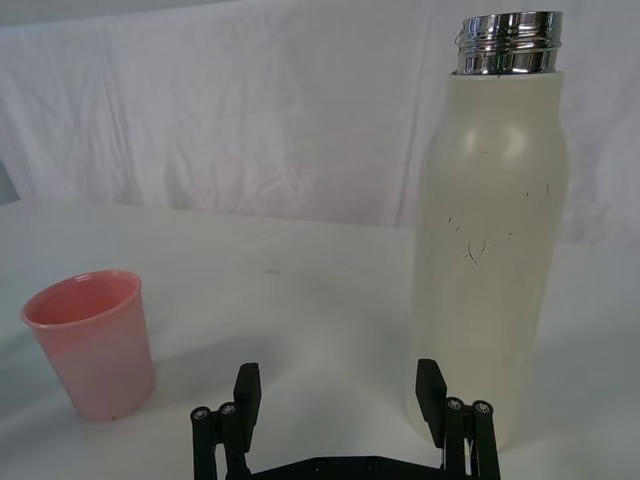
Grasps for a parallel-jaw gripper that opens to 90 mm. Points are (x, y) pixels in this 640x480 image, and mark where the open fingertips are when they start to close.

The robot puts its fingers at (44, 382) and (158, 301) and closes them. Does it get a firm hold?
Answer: Yes

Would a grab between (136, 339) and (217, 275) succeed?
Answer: No

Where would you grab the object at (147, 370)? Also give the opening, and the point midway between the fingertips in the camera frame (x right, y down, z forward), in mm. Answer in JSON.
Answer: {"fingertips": [[16, 362], [165, 308]], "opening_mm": 90, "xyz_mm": [-151, 58, 261]}

